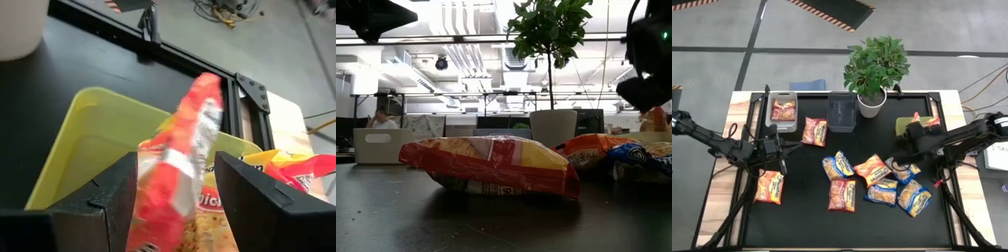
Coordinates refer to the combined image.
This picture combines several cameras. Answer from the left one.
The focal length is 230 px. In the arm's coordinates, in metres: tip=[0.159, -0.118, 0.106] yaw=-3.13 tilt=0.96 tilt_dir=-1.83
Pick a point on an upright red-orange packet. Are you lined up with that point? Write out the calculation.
Upright red-orange packet: at (182, 168)
Spot straight below the gripper: (178, 165)
Error right in the image: about 0.002 m
Error up in the image: about -0.001 m
Image right, in the arm's axes = (cos(yaw), sin(yaw)) = (cos(-3.13), sin(-3.13)) = (-1.000, -0.012)
Image up, in the arm's axes = (-sin(yaw), cos(yaw)) = (0.012, -1.000)
Move = error right * image right + error up * image up = 0.002 * (-1.000, -0.012) + (-0.001) * (0.012, -1.000) = (-0.002, 0.001) m
Target = tip + move = (0.159, -0.118) + (-0.002, 0.001) = (0.157, -0.117) m
Length of the move = sqrt((-0.002)^2 + 0.001^2) = 0.002 m
Lined up (within 0.02 m)? 0.002 < 0.02, so yes
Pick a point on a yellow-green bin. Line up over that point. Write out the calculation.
Yellow-green bin: at (84, 133)
Spot straight below the gripper: (178, 165)
Error right in the image: about -0.046 m
Error up in the image: about 0.069 m
Image right, in the arm's axes = (cos(yaw), sin(yaw)) = (cos(-3.13), sin(-3.13)) = (-1.000, -0.012)
Image up, in the arm's axes = (-sin(yaw), cos(yaw)) = (0.012, -1.000)
Move = error right * image right + error up * image up = -0.046 * (-1.000, -0.012) + 0.069 * (0.012, -1.000) = (0.047, -0.068) m
Target = tip + move = (0.159, -0.118) + (0.047, -0.068) = (0.206, -0.186) m
Length of the move = sqrt(0.047^2 + (-0.068)^2) = 0.083 m
Lined up to begin with (within 0.02 m)? 0.083 >= 0.02, so no
